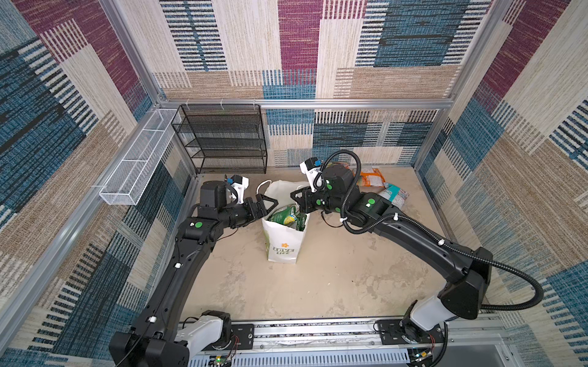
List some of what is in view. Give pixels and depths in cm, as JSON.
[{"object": "white wire mesh basket", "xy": [126, 185], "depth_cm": 71.1}, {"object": "black wire mesh shelf", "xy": [221, 138], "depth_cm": 112.9}, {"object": "aluminium base rail", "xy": [352, 342], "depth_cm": 74.1}]
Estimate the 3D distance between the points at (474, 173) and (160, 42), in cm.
122.4
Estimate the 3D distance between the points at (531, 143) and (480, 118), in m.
0.223
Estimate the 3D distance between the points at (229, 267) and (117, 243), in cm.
37.1
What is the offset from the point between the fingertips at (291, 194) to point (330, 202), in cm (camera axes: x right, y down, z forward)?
10.3, 1.6, -12.6
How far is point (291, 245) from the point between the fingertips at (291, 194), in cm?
18.0
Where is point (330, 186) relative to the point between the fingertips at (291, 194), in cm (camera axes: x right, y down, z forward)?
9.8, -2.3, -17.2
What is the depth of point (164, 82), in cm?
90.5
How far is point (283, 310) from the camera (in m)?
0.800
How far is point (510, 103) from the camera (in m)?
0.720
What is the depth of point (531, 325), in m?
0.677
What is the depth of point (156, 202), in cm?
93.6
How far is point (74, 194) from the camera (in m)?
0.593
